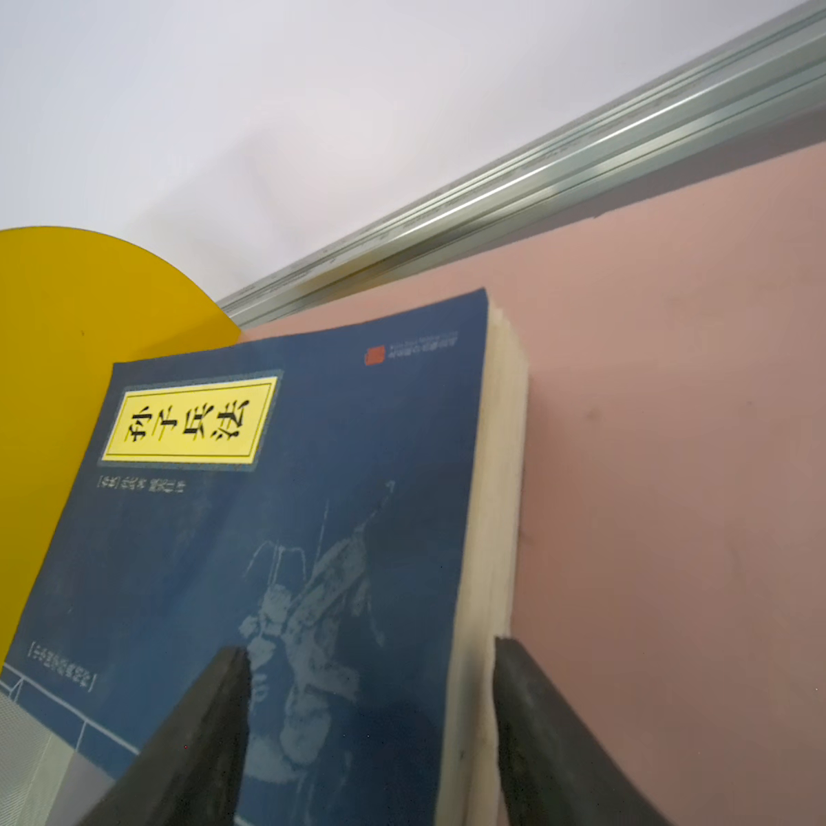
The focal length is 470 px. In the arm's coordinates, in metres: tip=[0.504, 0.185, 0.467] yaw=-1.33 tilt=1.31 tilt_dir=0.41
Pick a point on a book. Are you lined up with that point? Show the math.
Book: pixel (291, 514)
Spot straight below the gripper: (383, 678)
Error right in the image ≈ -0.024 m
Error up in the image ≈ 0.042 m
Image right, in the arm's axes = (cos(yaw), sin(yaw)) = (cos(-1.33), sin(-1.33)) = (0.238, -0.971)
Image up, in the arm's axes = (-sin(yaw), cos(yaw)) = (0.971, 0.238)
Move = error right * image right + error up * image up = -0.024 * (0.238, -0.971) + 0.042 * (0.971, 0.238) = (0.035, 0.033) m
Target = tip + move = (0.504, 0.185) + (0.035, 0.033) = (0.539, 0.218) m
Length of the move = sqrt(0.035^2 + 0.033^2) = 0.048 m
Lined up (within 0.02 m)? 0.048 >= 0.02, so no
